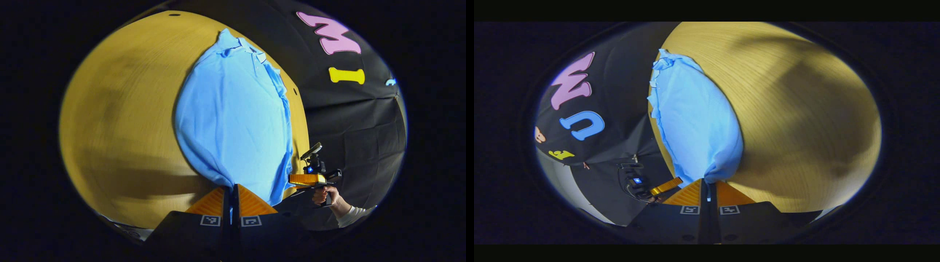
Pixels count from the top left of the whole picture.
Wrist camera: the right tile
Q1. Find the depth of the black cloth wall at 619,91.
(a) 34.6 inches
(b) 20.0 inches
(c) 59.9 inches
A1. b

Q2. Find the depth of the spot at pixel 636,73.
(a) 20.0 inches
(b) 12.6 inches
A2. a

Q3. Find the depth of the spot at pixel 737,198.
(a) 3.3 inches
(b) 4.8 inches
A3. a

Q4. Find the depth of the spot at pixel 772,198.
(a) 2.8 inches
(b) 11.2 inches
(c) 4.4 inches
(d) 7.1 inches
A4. c

